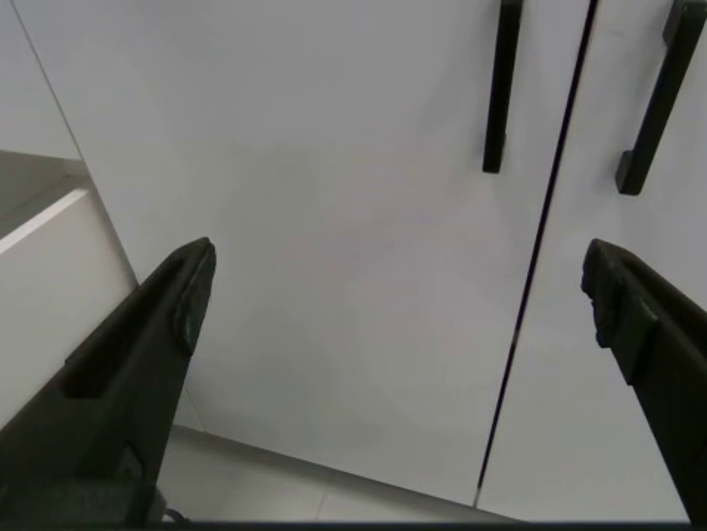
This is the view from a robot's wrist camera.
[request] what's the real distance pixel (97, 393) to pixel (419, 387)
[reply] 43.6 centimetres
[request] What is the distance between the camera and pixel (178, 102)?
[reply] 36.4 centimetres
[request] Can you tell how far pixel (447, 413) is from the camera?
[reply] 50.4 centimetres
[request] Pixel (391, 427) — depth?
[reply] 55.2 centimetres
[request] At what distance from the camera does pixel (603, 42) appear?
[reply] 25.7 centimetres
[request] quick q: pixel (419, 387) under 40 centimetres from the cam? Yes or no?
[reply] No
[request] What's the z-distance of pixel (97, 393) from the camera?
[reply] 8.0 centimetres
